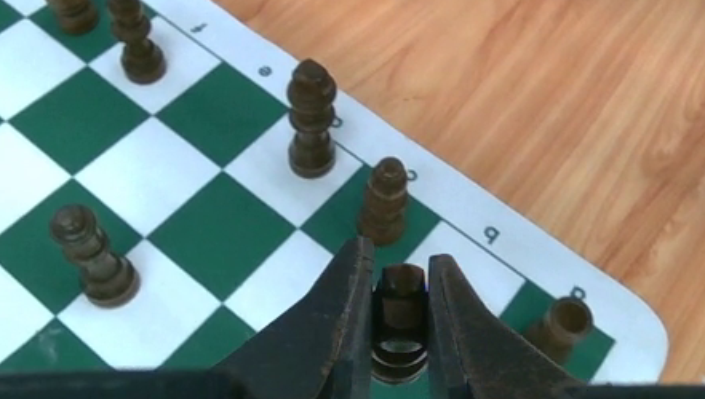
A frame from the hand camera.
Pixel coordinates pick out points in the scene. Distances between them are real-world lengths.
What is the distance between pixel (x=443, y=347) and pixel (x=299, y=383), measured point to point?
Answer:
24 millimetres
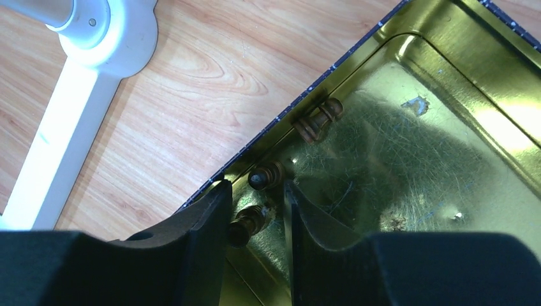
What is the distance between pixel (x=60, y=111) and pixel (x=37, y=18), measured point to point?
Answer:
65 millimetres
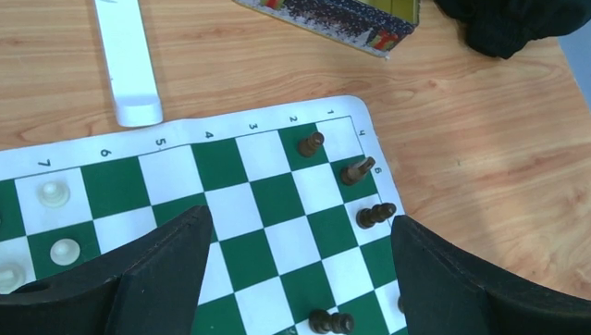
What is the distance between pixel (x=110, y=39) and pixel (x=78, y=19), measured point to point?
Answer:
39 millimetres
